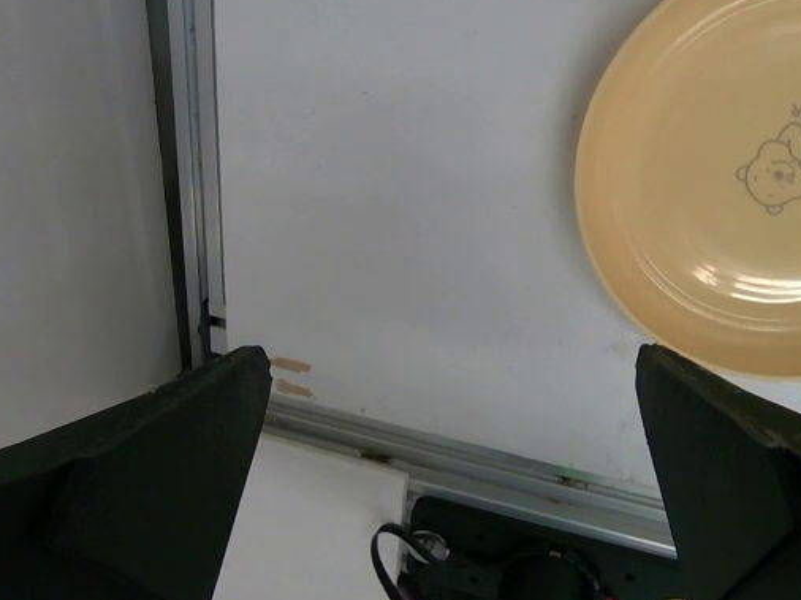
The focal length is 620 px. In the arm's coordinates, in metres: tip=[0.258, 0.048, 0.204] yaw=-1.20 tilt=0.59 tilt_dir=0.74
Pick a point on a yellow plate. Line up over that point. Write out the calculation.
Yellow plate: at (774, 162)
Where the gripper would land: (545, 199)
Error right in the picture ~ 0.107 m
Error up in the picture ~ 0.024 m
Picture right, in the arm's axes = (cos(yaw), sin(yaw)) = (cos(-1.20), sin(-1.20)) = (0.362, -0.932)
Picture up, in the arm's axes = (-sin(yaw), cos(yaw)) = (0.932, 0.362)
Move = error right * picture right + error up * picture up = 0.107 * (0.362, -0.932) + 0.024 * (0.932, 0.362) = (0.061, -0.091) m
Target = tip + move = (0.258, 0.048) + (0.061, -0.091) = (0.319, -0.043) m
Distance to move = sqrt(0.061**2 + (-0.091)**2) = 0.110 m
Lined up before moving (within 0.02 m)? 0.110 >= 0.02, so no
